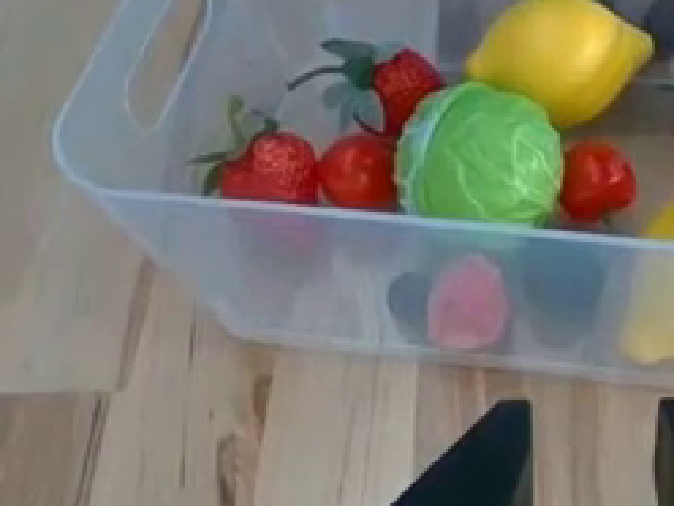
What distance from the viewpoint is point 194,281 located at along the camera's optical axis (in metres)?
0.254

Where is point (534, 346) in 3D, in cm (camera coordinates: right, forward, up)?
(5.5, 24.2, -2.6)

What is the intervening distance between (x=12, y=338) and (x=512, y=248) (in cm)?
17.6

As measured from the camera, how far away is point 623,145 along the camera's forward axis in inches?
11.67

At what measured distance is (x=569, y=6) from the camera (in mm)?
282

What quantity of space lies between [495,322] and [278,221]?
0.212 ft

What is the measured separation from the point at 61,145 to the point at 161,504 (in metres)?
0.101

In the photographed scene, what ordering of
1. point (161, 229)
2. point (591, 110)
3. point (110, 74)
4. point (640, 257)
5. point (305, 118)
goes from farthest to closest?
1. point (305, 118)
2. point (591, 110)
3. point (110, 74)
4. point (161, 229)
5. point (640, 257)

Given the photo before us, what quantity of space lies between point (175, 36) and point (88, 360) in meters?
0.143

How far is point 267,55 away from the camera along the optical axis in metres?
0.342

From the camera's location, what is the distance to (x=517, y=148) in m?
0.251

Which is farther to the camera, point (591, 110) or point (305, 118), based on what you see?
point (305, 118)

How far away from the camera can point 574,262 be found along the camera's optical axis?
19.9cm

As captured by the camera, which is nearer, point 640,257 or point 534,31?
point 640,257

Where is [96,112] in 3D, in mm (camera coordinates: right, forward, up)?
(-61, 251, 36)

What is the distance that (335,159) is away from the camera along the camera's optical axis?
0.291 metres

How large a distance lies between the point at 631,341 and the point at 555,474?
44 mm

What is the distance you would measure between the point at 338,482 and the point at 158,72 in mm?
186

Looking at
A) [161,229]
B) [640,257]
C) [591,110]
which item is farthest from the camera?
[591,110]

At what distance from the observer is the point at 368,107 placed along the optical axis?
31.6 centimetres

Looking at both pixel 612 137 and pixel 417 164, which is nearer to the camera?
pixel 417 164

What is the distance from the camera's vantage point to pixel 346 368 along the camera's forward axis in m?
0.272

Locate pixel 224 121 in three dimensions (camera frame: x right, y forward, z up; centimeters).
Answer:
(-3.6, 31.9, 4.5)
